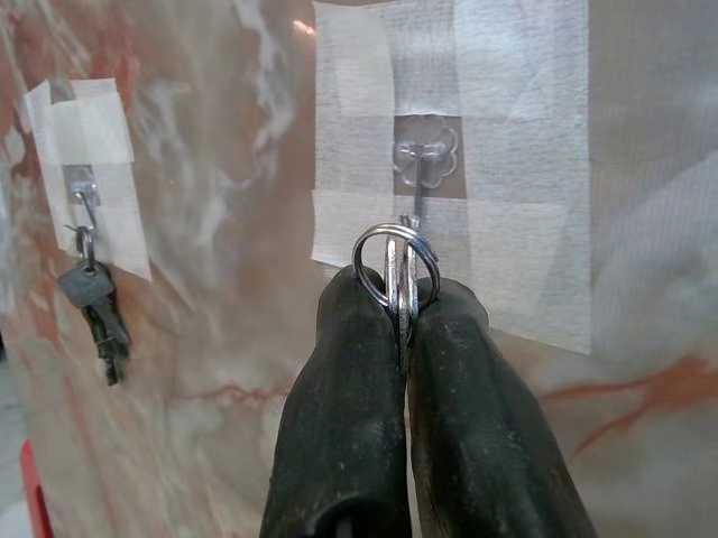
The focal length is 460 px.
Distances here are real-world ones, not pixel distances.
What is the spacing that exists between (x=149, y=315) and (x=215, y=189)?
10.0 centimetres

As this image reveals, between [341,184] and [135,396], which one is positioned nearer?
[341,184]

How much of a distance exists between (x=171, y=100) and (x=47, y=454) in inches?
14.99

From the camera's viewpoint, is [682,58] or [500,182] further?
[500,182]

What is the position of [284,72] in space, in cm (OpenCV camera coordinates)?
(-2.8, -7.3, 16.5)

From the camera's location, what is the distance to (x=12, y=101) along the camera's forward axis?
0.285 metres

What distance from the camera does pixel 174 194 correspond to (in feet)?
0.713

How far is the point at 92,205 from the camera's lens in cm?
26.1

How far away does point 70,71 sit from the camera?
0.792ft

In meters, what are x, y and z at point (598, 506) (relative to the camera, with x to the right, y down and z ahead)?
(0.075, 0.075, 0.140)

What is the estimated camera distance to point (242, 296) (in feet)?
0.680

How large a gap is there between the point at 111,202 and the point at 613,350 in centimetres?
25.2

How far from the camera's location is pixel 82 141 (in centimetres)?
25.1

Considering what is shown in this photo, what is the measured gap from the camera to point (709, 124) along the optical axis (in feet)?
0.338

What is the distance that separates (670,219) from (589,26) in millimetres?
53

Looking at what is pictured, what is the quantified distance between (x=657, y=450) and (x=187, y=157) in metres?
0.210

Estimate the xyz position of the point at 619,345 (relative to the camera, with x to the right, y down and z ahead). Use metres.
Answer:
(0.073, 0.022, 0.125)

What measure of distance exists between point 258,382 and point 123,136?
144 millimetres

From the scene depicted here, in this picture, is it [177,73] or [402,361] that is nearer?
[402,361]

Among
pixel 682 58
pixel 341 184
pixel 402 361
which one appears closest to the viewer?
pixel 402 361

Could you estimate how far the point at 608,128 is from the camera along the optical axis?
114mm

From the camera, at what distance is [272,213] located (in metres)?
0.185

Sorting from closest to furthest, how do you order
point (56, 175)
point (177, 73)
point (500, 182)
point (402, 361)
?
point (402, 361)
point (500, 182)
point (177, 73)
point (56, 175)
